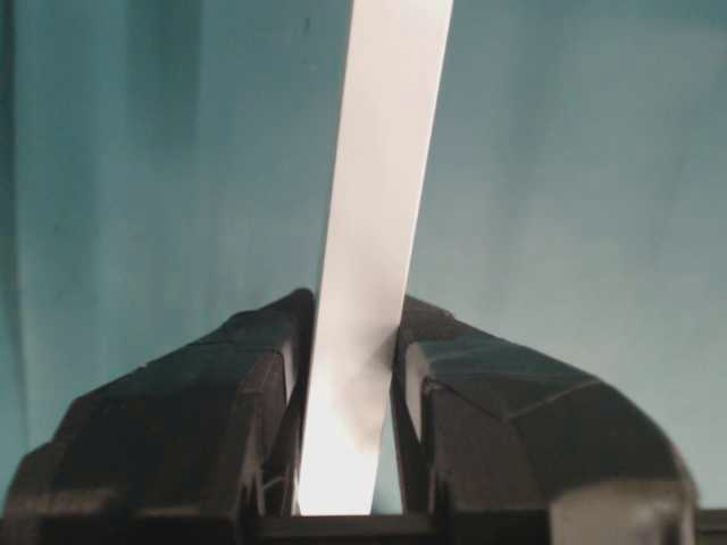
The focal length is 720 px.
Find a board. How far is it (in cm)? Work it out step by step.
Location: (381, 228)
Edges: (325, 251), (409, 261)
Size in pixels = √((409 - 325)² + (261 - 251)²) = 85 px
Actual size ≈ 1.4 cm
Distance = focal length · actual size / size in pixels = 720 · 1.4 / 85 = 11.9 cm
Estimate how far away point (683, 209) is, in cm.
37.2
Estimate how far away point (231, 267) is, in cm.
38.3
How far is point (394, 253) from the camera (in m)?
0.124
